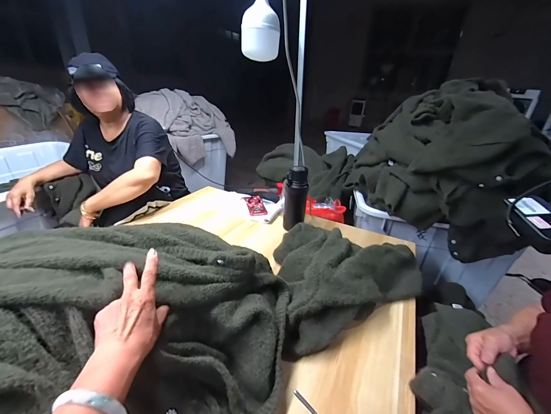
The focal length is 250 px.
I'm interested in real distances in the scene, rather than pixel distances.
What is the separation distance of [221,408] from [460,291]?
1.027 metres

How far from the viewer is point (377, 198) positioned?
3.252ft

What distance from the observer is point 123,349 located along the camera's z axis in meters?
0.305

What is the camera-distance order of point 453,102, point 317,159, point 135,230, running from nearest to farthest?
point 135,230, point 453,102, point 317,159

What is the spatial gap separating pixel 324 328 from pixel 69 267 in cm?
48.0

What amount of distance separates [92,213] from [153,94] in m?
1.309

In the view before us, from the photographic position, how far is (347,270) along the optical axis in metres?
0.610

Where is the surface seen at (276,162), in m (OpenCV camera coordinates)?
(0.006, -0.263, 1.488)

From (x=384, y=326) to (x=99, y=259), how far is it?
61.1cm

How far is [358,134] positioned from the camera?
2302mm

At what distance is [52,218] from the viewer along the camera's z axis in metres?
1.083

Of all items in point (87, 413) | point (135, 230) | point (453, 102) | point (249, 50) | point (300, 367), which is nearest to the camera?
point (87, 413)

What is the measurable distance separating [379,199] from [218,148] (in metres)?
1.458

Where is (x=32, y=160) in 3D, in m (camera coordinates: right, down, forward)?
(-1.462, -0.280, 1.539)

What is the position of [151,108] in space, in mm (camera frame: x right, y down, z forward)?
(-869, -690, 1772)

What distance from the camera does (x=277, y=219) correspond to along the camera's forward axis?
1034mm

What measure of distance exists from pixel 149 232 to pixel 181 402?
0.321m

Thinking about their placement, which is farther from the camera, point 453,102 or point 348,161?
point 348,161

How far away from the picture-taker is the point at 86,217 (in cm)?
88.0

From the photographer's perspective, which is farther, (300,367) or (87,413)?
(300,367)

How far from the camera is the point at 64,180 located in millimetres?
1086

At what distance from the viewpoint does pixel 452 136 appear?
2.804 ft

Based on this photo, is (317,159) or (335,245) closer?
(335,245)
